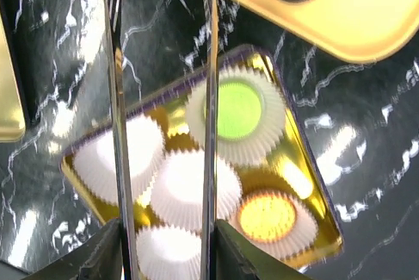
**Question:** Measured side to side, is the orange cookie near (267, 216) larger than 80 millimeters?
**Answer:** No

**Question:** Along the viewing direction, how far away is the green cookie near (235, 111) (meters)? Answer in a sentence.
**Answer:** Seen from the camera, the green cookie near (235, 111) lies at a depth of 0.262 meters.

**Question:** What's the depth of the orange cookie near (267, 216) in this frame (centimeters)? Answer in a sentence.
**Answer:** From the viewpoint of this photo, the orange cookie near (267, 216) is 29.2 centimeters away.

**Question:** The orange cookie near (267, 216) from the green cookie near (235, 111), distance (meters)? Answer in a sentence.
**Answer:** The straight-line distance between the orange cookie near (267, 216) and the green cookie near (235, 111) is 0.096 meters.

